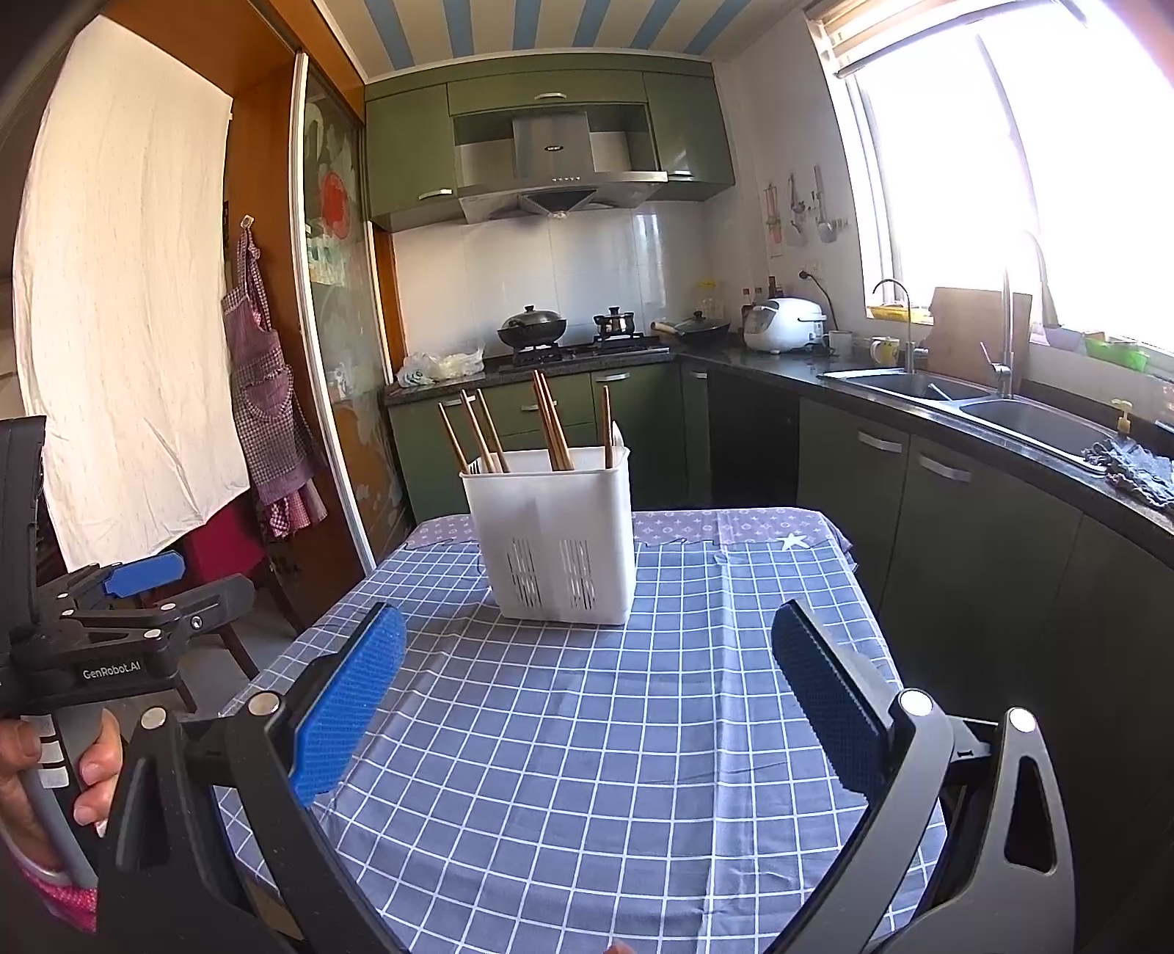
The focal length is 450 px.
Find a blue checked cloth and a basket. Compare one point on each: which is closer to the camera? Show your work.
Blue checked cloth: at (544, 787), depth ≈ 25.3 cm
Basket: at (552, 534), depth ≈ 38.3 cm
Compare the depths: 25.3 < 38.3
Closer to the camera: blue checked cloth
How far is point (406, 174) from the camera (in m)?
1.557
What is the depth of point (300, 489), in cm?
128.1
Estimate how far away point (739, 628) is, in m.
0.379
